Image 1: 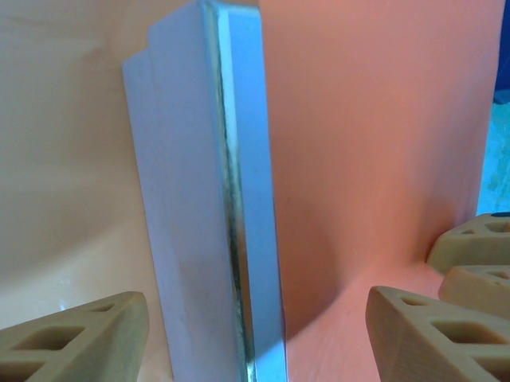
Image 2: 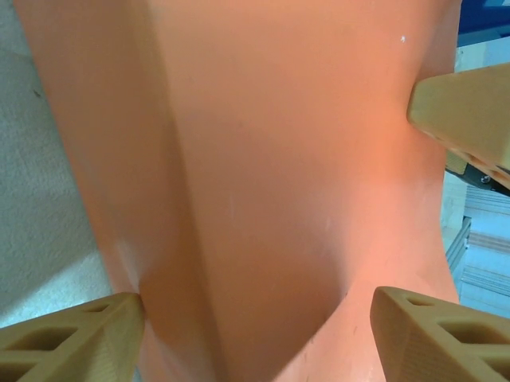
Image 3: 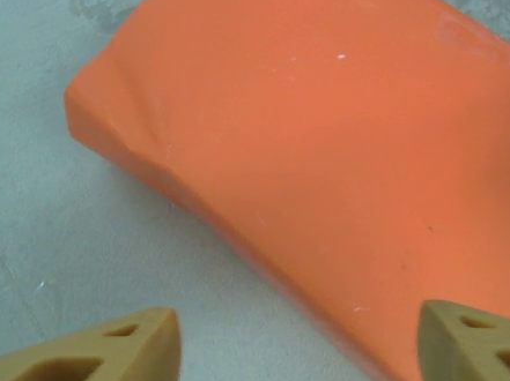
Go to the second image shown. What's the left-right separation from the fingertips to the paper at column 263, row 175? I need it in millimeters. right 2 millimetres
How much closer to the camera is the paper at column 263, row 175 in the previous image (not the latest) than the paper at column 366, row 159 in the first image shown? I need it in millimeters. 29 millimetres
